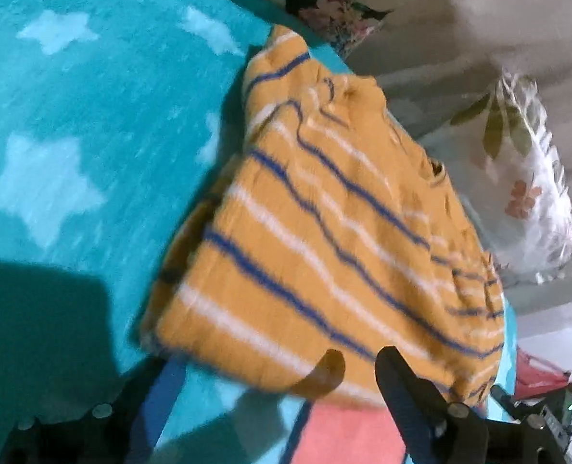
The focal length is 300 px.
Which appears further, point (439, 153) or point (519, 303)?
point (519, 303)

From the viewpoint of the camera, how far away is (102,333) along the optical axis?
9.2 centimetres

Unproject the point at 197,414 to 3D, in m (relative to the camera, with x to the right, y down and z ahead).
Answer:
(-0.038, 0.076, 0.104)

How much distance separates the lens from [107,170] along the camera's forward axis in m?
0.113

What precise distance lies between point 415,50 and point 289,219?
337 millimetres

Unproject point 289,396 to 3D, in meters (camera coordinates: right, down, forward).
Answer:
(0.002, 0.084, 0.135)

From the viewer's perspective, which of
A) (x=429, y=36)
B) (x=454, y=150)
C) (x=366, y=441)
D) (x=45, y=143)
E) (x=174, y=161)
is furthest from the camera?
(x=454, y=150)

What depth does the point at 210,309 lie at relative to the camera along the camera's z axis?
0.094m

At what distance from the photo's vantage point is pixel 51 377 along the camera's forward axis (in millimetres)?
73

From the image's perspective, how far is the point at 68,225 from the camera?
0.314ft

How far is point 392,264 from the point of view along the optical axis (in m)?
0.177

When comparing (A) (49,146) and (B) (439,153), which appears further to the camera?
(B) (439,153)

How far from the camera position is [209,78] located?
168 mm

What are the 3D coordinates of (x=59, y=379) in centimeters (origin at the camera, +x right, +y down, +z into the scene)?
(-8.4, 5.1, 7.5)

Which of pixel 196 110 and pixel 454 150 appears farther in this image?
pixel 454 150

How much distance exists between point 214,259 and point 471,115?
0.380m

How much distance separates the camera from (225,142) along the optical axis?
0.160 m

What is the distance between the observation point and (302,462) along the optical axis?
0.124 meters

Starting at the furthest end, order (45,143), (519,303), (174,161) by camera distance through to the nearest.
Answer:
(519,303) > (174,161) > (45,143)

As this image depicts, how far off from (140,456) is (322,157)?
16.0cm

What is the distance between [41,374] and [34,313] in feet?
0.076

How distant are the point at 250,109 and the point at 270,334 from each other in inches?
4.30

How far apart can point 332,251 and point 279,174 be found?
0.047 metres
